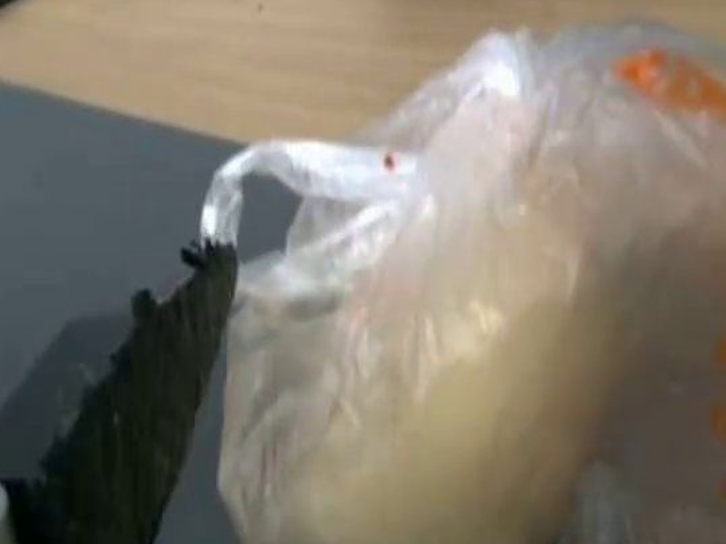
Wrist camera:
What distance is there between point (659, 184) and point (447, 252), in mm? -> That's roughly 36 millimeters.
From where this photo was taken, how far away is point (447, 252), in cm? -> Estimated at 10.8 centimeters.
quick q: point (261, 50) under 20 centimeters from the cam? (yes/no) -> no
